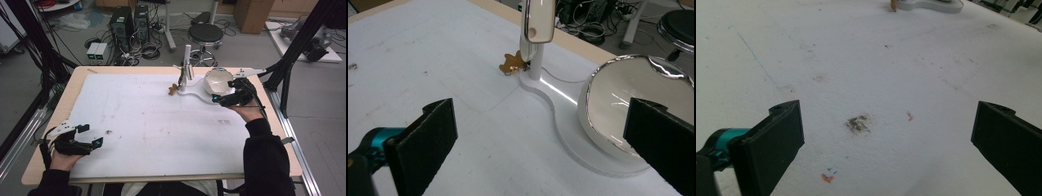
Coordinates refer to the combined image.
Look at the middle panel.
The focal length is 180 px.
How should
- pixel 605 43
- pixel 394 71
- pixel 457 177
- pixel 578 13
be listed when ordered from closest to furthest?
pixel 457 177 → pixel 394 71 → pixel 605 43 → pixel 578 13

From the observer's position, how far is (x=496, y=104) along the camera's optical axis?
309mm

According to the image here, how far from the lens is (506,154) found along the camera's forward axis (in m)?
0.258

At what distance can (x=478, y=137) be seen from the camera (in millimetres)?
272

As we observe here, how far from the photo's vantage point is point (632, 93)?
25.8 centimetres

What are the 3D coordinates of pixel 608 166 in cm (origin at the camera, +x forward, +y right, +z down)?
(23.6, 11.8, 9.3)

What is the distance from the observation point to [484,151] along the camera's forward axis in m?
0.260

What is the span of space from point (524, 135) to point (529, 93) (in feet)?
0.269

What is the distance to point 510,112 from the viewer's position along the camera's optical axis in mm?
300

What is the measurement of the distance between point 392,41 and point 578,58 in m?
0.429

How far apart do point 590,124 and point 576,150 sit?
0.185ft

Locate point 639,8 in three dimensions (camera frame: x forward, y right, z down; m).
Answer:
(1.442, 0.975, -0.731)

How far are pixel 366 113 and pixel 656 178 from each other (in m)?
0.457

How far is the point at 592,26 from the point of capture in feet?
4.992

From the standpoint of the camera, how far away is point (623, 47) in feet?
4.536

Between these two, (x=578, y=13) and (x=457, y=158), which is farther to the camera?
(x=578, y=13)
